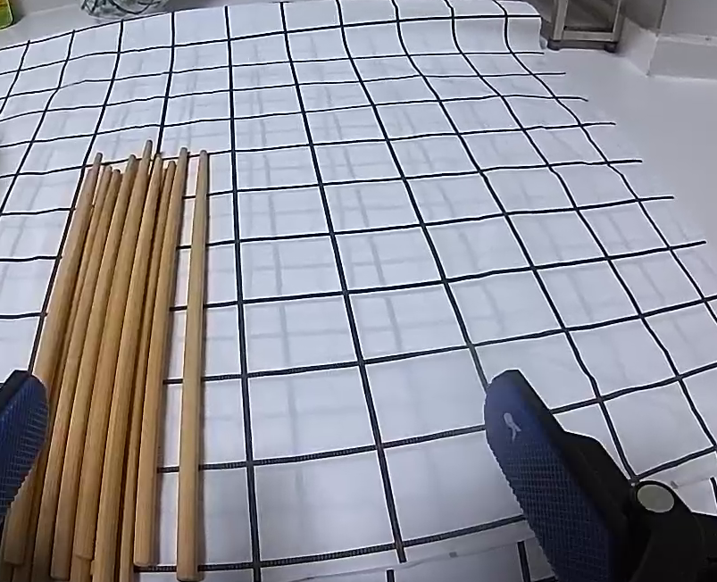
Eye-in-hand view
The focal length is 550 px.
In three-dimensional space, how far apart are the point at 687,75 and the point at 305,341? Somewhere around 45.7 centimetres.
Please report the distance between the lens and the point at 396,270. That's 25.8 centimetres.
depth of the point at 599,9 The point at 599,9 sits about 45.4 centimetres away.
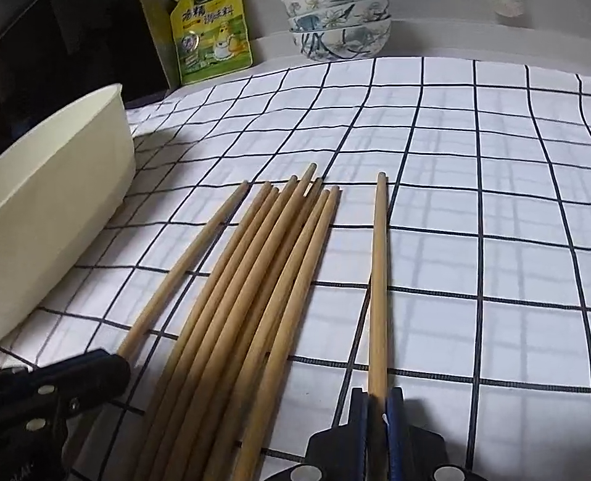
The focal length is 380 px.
In three-dimensional space, how far apart are the point at 187,153 and the point at 518,308? Somewhere around 28.6 centimetres.
Please report the distance between the lens and the point at 187,153. That's 32.3 centimetres.
depth of the point at 522,409 The point at 522,409 sits about 10.2 centimetres away.
